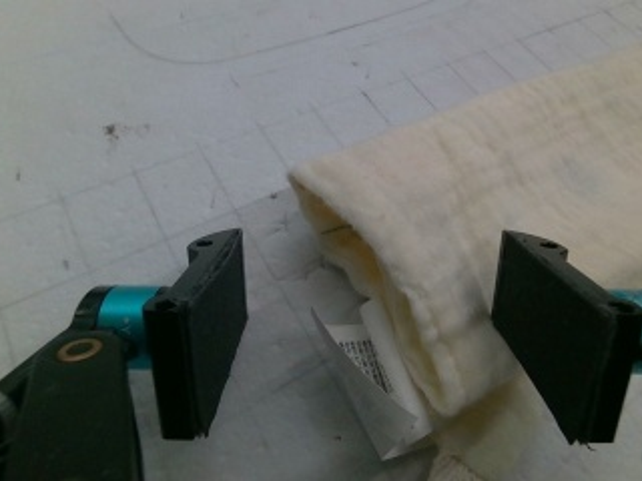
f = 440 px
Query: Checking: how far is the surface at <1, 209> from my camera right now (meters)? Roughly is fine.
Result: ~0.11 meters
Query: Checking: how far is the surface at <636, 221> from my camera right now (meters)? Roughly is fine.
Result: ~0.11 meters
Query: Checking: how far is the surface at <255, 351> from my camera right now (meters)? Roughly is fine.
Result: ~0.10 meters
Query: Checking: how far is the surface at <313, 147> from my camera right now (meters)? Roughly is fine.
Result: ~0.14 meters
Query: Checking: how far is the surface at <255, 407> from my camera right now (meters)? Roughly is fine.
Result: ~0.10 meters
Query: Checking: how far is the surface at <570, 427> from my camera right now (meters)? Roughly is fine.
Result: ~0.07 meters
